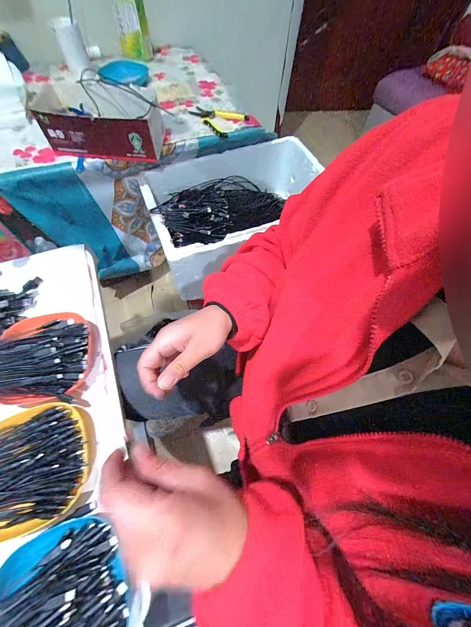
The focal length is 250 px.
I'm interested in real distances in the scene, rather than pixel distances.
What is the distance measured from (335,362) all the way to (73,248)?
539 millimetres

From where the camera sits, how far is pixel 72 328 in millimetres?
394

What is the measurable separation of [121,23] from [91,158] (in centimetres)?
53.2

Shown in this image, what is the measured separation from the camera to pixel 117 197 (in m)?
0.724

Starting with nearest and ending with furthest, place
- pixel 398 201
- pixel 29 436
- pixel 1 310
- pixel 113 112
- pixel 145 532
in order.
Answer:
pixel 145 532 < pixel 398 201 < pixel 29 436 < pixel 1 310 < pixel 113 112

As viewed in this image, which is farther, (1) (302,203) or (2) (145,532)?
(1) (302,203)

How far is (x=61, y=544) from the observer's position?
28.3 centimetres

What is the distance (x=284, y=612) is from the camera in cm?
16.6

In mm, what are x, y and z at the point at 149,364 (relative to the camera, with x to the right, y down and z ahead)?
(-97, 57, 278)

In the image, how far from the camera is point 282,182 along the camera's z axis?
88.2cm

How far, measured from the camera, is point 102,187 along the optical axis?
26.40 inches

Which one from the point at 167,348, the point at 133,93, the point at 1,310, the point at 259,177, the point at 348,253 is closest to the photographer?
the point at 348,253

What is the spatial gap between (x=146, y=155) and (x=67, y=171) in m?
0.189

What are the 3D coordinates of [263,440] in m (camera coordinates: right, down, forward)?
(0.037, 0.167, 0.325)

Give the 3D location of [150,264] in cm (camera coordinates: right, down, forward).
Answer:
(-33.6, -19.3, 97.9)

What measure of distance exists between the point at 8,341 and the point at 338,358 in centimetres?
46.1

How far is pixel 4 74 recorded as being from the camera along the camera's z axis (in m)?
0.650

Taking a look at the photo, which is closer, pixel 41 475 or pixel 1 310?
pixel 41 475

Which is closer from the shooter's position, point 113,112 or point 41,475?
point 41,475

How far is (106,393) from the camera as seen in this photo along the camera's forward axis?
0.377 meters

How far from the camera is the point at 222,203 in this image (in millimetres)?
674

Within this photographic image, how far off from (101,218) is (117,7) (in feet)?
1.889

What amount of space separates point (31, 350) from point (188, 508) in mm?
347
